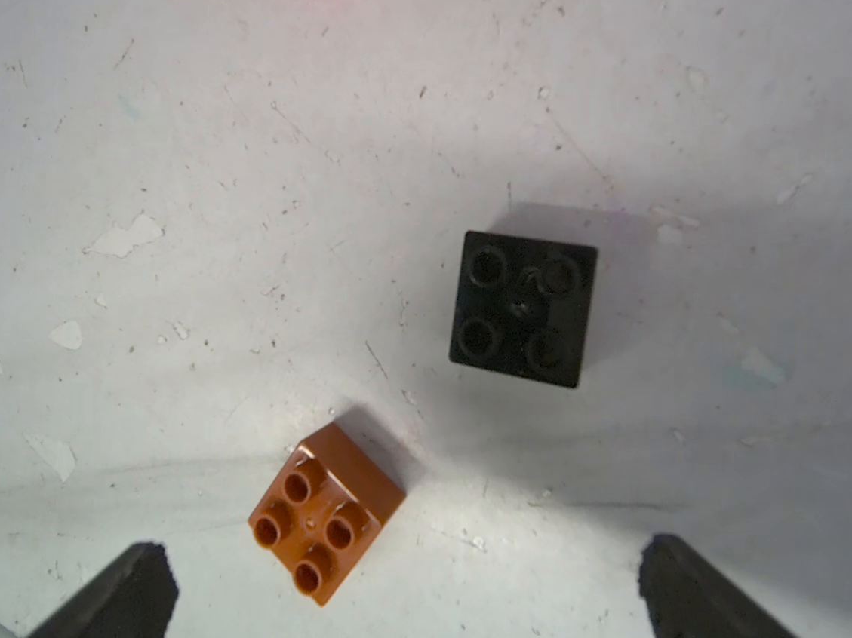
**Question:** Which side of the black brick at x=526, y=309 is the midpoint between the orange-brown brick at x=326, y=513 and the black brick at x=526, y=309, left or right?
**Answer:** Left

**Question:** Viewing this image upside down (turned, not mirrored), which side of the orange-brown brick at x=326, y=513 is the black brick at x=526, y=309 on, right or left?
**Answer:** Left

